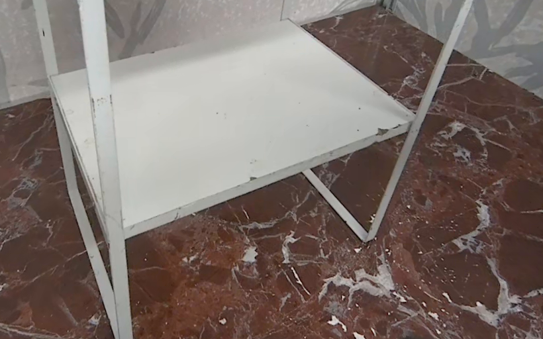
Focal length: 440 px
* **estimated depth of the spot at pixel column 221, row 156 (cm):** 36.5
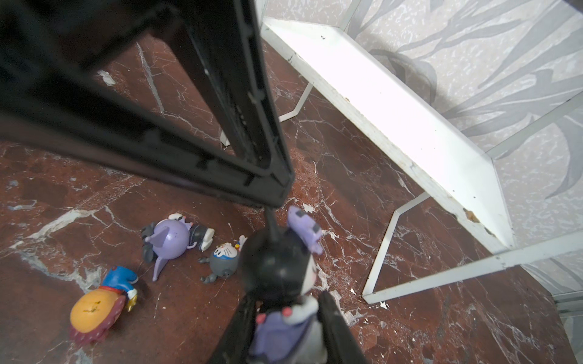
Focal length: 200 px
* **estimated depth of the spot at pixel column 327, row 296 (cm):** 8.7
